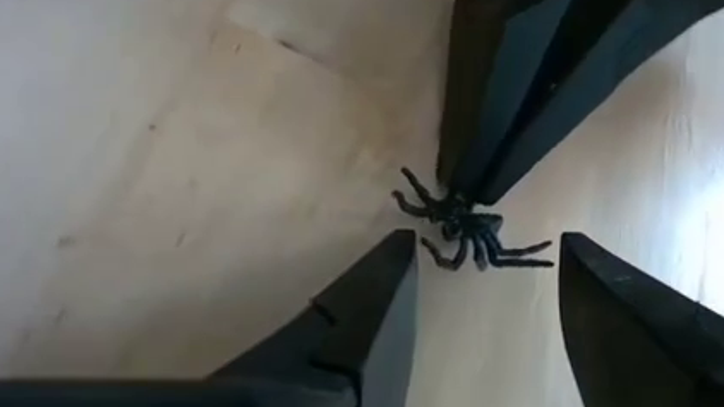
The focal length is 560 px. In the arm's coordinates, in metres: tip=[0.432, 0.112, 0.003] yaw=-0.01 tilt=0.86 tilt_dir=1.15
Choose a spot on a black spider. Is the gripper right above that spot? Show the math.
Black spider: pixel (470, 227)
Going straight down, the gripper lands at: (478, 273)
Error right in the image ≈ -0.004 m
Error up in the image ≈ 0.009 m
Image right, in the arm's axes = (cos(yaw), sin(yaw)) = (cos(-0.01), sin(-0.01)) = (1.000, -0.010)
Image up, in the arm's axes = (-sin(yaw), cos(yaw)) = (0.010, 1.000)
Move = error right · image right + error up · image up = -0.004 · (1.000, -0.010) + 0.009 · (0.010, 1.000) = (-0.004, 0.009) m
Target = tip + move = (0.432, 0.112) + (-0.004, 0.009) = (0.428, 0.121) m
Length of the move = √((-0.004)² + 0.009²) = 0.010 m
Lined up (within 0.02 m)? 0.010 < 0.02, so yes
